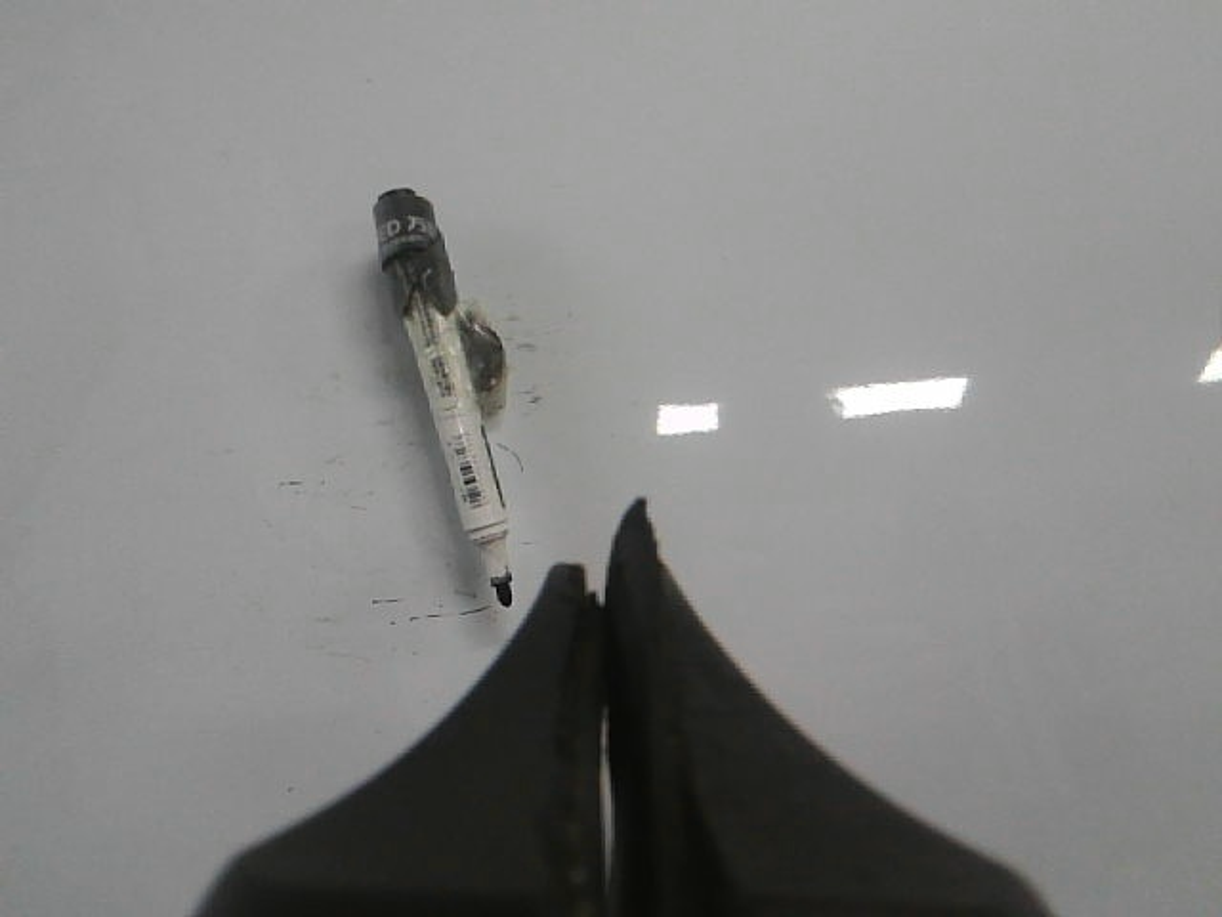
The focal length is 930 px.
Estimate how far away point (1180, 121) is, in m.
0.334
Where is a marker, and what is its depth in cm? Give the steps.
Position in the image: (413, 256)
Endpoints: (395, 189), (506, 604)
Span in pixels = sqrt((506 - 395)**2 + (604 - 189)**2) = 430 px
Physical span ~ 14.0 cm
Distance from the camera = focal length * physical span / span in pixels = 930 * 14.0 / 430 = 30.3 cm
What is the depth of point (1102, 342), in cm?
32.8
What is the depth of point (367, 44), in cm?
33.5
